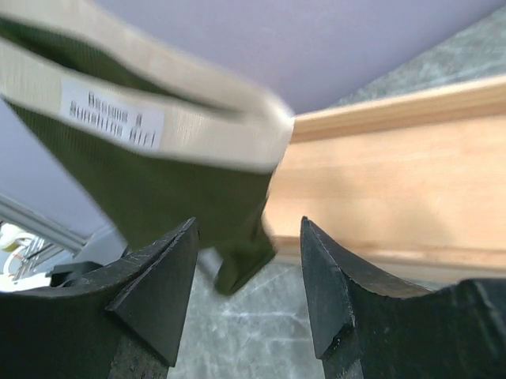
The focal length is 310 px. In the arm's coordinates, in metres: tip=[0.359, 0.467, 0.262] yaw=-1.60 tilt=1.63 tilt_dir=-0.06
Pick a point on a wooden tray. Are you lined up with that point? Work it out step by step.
Wooden tray: pixel (399, 177)
Where the gripper would land, going straight down: (379, 355)
Error right in the image ~ 0.078 m
Error up in the image ~ 0.198 m
Image right, in the arm's axes = (cos(yaw), sin(yaw)) = (cos(-1.60), sin(-1.60)) = (-0.029, -1.000)
Image up, in the arm's axes = (-sin(yaw), cos(yaw)) = (1.000, -0.029)
Move = error right * image right + error up * image up = 0.078 * (-0.029, -1.000) + 0.198 * (1.000, -0.029) = (0.196, -0.084) m
New position = tip + move = (0.359, 0.467) + (0.196, -0.084) = (0.555, 0.383) m
Distance to move = sqrt(0.196**2 + (-0.084)**2) = 0.213 m
Lined up (within 0.02 m)? 0.213 >= 0.02, so no
